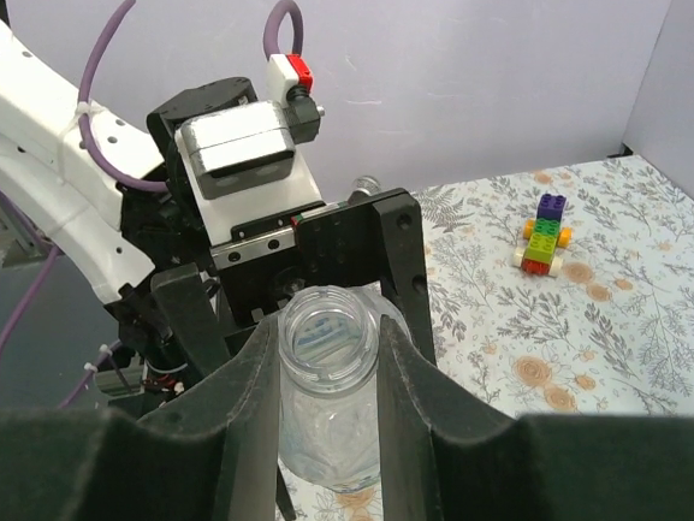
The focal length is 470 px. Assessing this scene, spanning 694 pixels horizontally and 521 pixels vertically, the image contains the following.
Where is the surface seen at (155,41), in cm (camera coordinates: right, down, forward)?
(-25.7, -29.4, 62.9)

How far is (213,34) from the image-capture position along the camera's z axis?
637 mm

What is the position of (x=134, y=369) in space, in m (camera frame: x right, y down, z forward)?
(-0.259, 0.133, 0.565)

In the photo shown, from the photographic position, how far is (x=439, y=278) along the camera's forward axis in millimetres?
651

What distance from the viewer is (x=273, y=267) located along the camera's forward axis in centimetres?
24.2

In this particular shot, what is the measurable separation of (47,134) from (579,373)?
557 millimetres

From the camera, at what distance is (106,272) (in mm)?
447

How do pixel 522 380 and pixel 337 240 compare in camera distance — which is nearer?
pixel 337 240

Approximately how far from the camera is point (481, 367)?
21.34 inches

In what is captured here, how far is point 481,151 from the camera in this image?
843mm

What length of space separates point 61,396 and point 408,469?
605 millimetres

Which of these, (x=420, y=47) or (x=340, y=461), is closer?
(x=340, y=461)

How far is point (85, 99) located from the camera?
34.5cm

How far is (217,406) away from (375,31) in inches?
27.26

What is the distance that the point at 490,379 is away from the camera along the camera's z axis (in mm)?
531

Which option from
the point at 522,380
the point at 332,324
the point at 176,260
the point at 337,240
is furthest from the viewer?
the point at 522,380

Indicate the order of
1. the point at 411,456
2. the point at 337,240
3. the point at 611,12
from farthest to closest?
the point at 611,12 > the point at 337,240 > the point at 411,456

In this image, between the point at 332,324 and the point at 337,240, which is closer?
the point at 332,324

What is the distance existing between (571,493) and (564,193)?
819mm

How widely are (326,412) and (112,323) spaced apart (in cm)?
56.2

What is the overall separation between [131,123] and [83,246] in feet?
1.071

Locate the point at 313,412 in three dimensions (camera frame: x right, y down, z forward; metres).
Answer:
(-0.012, 0.053, 0.163)

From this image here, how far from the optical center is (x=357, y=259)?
0.244 m
